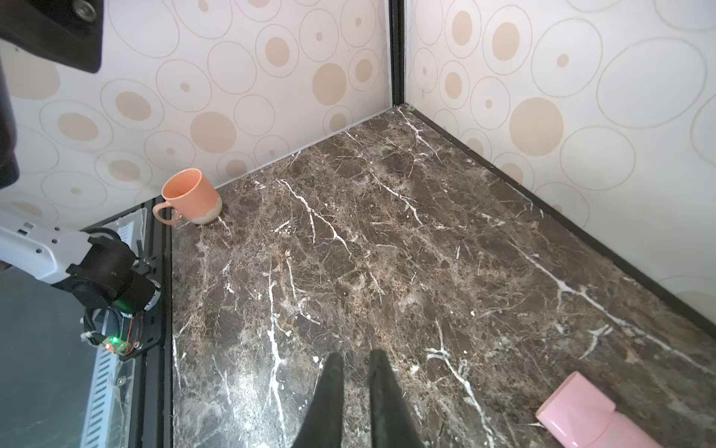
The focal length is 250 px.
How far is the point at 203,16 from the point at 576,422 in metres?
0.849

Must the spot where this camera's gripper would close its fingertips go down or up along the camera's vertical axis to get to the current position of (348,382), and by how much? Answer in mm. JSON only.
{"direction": "down", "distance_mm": 166}

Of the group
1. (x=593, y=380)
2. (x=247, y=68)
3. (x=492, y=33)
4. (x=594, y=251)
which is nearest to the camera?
(x=593, y=380)

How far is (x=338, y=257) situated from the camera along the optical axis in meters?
0.488

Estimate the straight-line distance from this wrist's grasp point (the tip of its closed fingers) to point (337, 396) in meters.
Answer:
0.024

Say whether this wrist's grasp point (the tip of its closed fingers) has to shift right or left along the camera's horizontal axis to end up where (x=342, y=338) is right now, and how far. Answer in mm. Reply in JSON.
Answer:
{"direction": "left", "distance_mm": 23}

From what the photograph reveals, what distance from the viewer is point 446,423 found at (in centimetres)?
32.0

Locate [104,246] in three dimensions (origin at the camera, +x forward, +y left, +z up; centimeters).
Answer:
(38.9, 39.3, -3.5)

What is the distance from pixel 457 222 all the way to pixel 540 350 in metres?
0.229

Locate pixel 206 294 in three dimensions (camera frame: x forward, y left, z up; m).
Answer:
(0.484, 0.291, -0.130)

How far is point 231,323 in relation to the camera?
44.1cm

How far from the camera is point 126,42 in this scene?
485 millimetres

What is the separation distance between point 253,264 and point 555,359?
0.520 m

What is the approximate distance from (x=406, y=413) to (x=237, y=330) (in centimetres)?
44.5

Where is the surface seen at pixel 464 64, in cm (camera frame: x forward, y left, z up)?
(56.3, -24.2, 33.1)

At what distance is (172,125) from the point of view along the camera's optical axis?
1.975ft

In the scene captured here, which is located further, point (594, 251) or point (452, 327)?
point (594, 251)

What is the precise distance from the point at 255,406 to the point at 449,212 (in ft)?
1.497

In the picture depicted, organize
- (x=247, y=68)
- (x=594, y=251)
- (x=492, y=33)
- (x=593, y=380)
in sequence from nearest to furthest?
(x=593, y=380) < (x=594, y=251) < (x=492, y=33) < (x=247, y=68)

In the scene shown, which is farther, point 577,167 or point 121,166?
point 121,166

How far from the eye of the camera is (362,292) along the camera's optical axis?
0.440m

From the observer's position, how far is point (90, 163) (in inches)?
22.62

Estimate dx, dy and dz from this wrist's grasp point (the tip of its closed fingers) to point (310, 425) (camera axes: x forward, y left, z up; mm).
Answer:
(-32, 13, 3)

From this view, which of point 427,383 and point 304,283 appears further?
point 304,283

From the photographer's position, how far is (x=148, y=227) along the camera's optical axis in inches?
24.22

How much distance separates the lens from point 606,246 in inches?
17.44

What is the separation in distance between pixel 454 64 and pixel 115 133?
0.789 meters
